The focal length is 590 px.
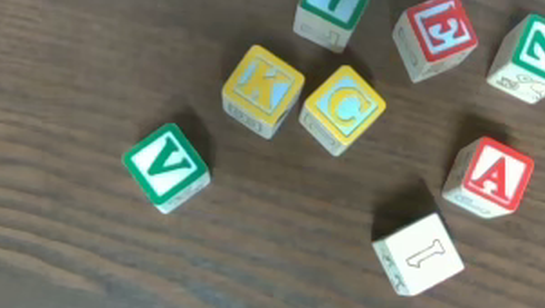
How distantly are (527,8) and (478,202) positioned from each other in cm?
12.2

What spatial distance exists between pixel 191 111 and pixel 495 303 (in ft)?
0.619

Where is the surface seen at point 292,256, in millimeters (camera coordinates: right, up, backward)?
(10, -53, -300)

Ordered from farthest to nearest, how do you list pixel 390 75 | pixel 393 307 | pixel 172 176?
pixel 390 75 → pixel 393 307 → pixel 172 176

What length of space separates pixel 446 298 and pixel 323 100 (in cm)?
12.1

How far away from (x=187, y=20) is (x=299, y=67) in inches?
2.56

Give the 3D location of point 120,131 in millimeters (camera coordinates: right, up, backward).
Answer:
(-79, 11, -309)

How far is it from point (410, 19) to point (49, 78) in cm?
18.7

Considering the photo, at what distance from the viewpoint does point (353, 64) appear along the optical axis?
0.324 m

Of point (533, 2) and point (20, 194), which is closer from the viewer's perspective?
point (20, 194)

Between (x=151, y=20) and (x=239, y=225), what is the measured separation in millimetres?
119

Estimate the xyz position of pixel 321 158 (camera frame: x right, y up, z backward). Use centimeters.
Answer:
(2.6, -0.3, -31.2)

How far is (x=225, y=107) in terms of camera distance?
31.4 cm

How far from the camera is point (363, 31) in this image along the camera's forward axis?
0.328 m

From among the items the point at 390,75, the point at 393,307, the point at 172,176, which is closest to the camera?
the point at 172,176

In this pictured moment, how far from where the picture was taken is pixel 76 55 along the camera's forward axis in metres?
0.317

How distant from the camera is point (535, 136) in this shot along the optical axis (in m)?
0.322

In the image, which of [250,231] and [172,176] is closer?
[172,176]

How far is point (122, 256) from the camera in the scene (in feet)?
0.968

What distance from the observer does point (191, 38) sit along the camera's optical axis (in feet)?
1.056

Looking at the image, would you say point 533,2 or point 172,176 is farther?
point 533,2

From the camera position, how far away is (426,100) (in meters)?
0.322

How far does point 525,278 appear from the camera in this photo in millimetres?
304
